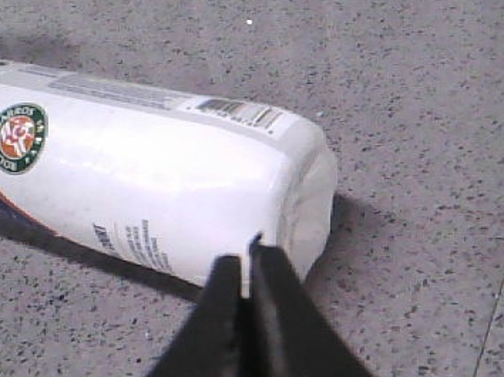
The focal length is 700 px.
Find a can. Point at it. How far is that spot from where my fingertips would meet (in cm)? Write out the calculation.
Where the fingertips would meet: pixel (255, 303), depth ≈ 11.7 cm
Can: pixel (161, 178), depth ≈ 24.9 cm
Ahead = object depth - fingertip depth = 24.9 - 11.7 = 13.2 cm
Right of the fingertips ≈ -3.0 cm
Down from the fingertips ≈ -0.8 cm
Total distance = sqrt(ahead^2 + right^2 + down^2) = sqrt(13.2^2 + (-3.0)^2 + (-0.8)^2) = 13.6 cm
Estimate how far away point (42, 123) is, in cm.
27.8
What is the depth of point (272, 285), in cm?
9.9
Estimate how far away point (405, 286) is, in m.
0.277
